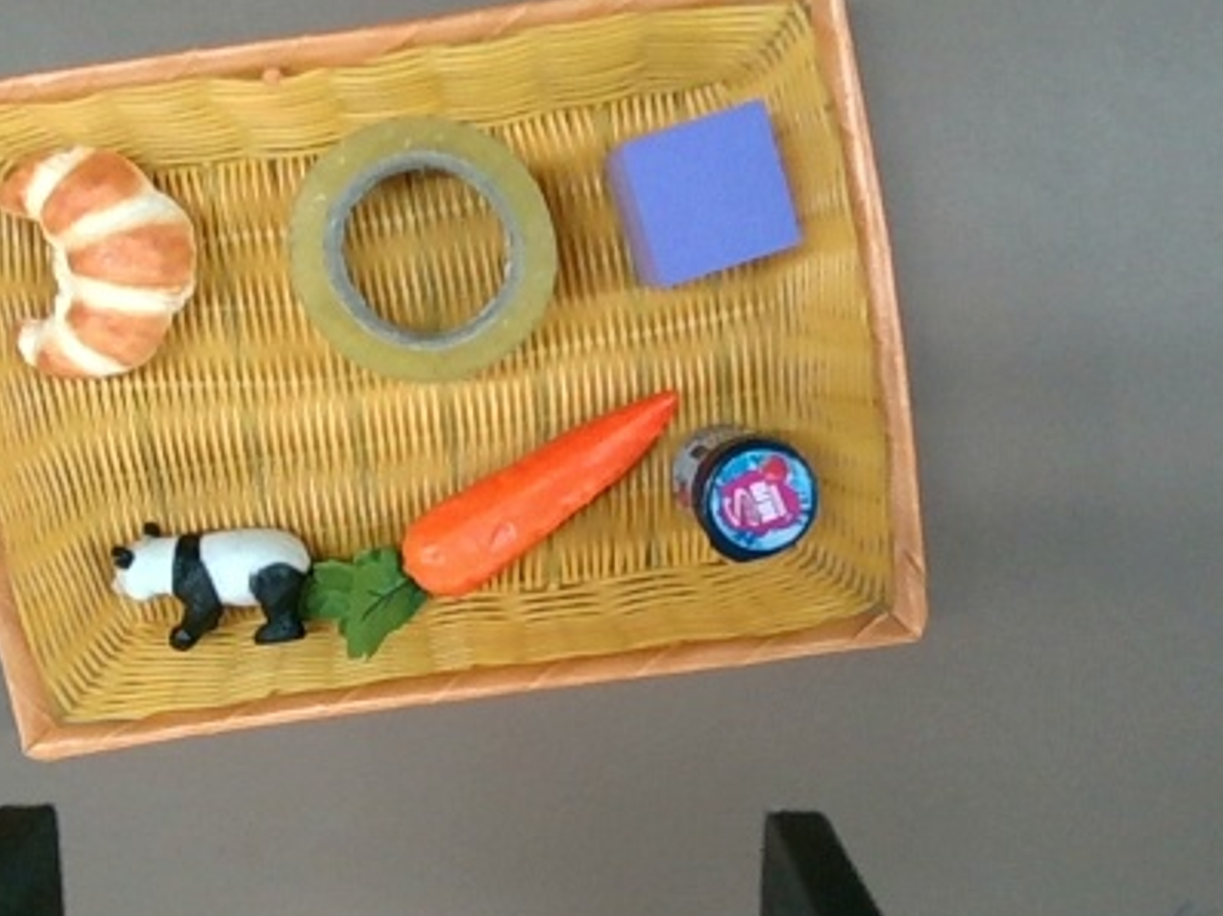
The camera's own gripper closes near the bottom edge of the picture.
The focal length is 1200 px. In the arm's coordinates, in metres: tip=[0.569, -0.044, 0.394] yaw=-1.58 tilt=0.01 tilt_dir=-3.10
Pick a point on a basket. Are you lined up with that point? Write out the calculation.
Basket: pixel (247, 425)
Spot straight below the gripper: (464, 485)
Offset right in the image ≈ -0.102 m
Offset up in the image ≈ 0.027 m
Image right, in the arm's axes = (cos(yaw), sin(yaw)) = (cos(-1.58), sin(-1.58)) = (-0.009, -1.000)
Image up, in the arm's axes = (-sin(yaw), cos(yaw)) = (1.000, -0.009)
Move = offset right * image right + offset up * image up = -0.102 * (-0.009, -1.000) + 0.027 * (1.000, -0.009) = (0.028, 0.102) m
New position = tip + move = (0.569, -0.044) + (0.028, 0.102) = (0.597, 0.058) m
Length of the move = sqrt(0.028^2 + 0.102^2) = 0.106 m
Lined up (within 0.02 m)? 0.106 >= 0.02, so no
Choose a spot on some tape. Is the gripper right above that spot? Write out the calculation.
Tape: pixel (419, 142)
Spot straight below the gripper: (464, 485)
Offset right in the image ≈ -0.015 m
Offset up in the image ≈ 0.148 m
Image right, in the arm's axes = (cos(yaw), sin(yaw)) = (cos(-1.58), sin(-1.58)) = (-0.009, -1.000)
Image up, in the arm's axes = (-sin(yaw), cos(yaw)) = (1.000, -0.009)
Move = offset right * image right + offset up * image up = -0.015 * (-0.009, -1.000) + 0.148 * (1.000, -0.009) = (0.148, 0.014) m
New position = tip + move = (0.569, -0.044) + (0.148, 0.014) = (0.717, -0.030) m
Length of the move = sqrt(0.148^2 + 0.014^2) = 0.149 m
Lined up (within 0.02 m)? 0.149 >= 0.02, so no
